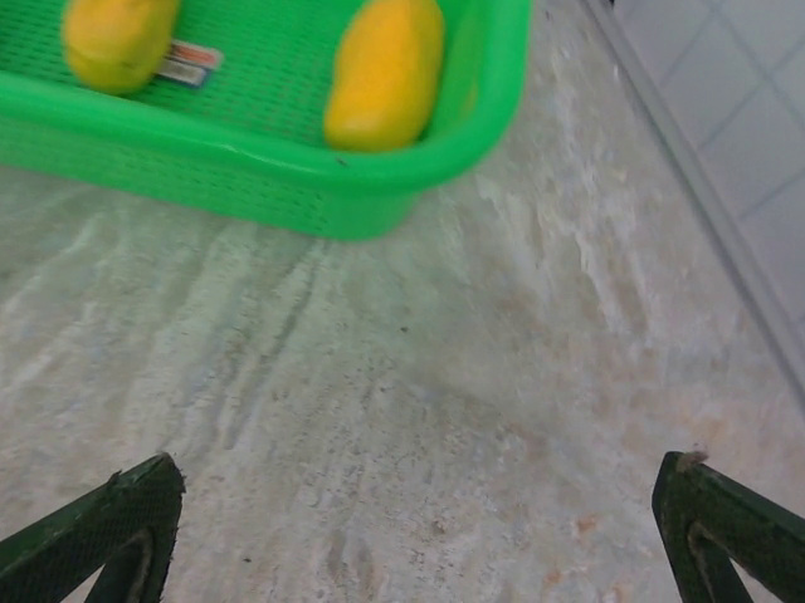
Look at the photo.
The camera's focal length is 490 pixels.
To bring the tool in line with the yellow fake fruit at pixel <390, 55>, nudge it left.
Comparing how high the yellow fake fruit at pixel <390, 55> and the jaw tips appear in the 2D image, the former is higher.
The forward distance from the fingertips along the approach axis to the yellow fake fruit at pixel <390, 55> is 20.0 centimeters.
